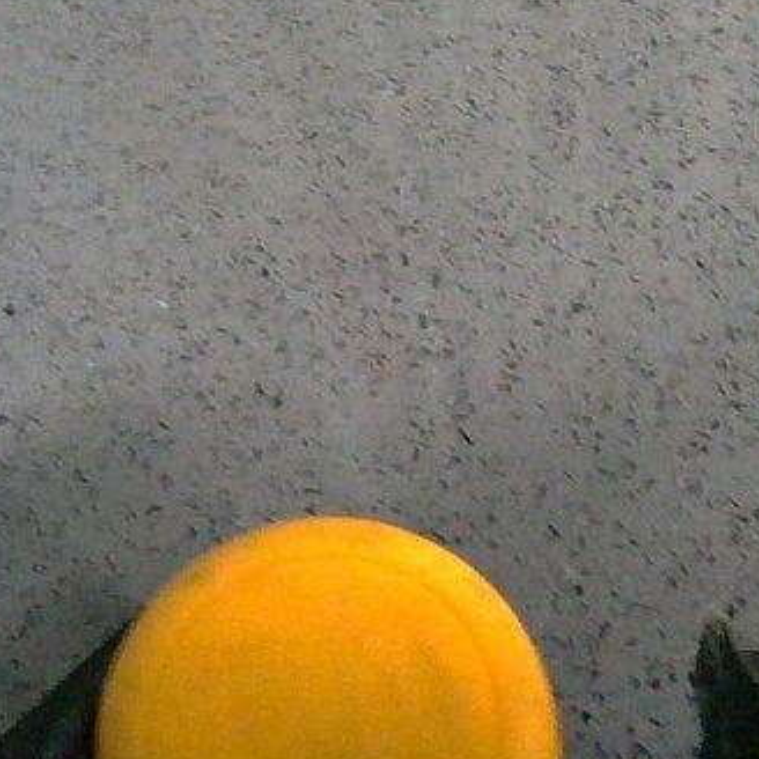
* **fingertips to the cap at pixel 327,746 (millimeters):** 30
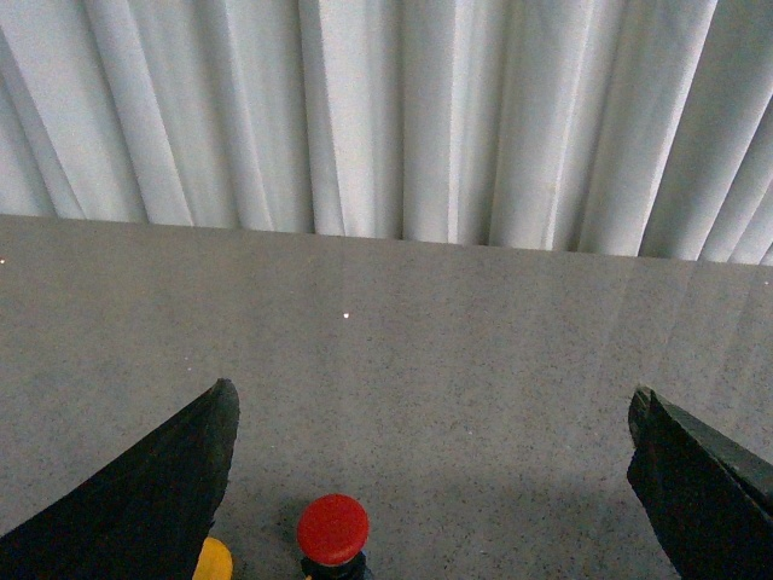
* **fingertips to the red mushroom-head button at pixel 335,529 (millimeters):** 183
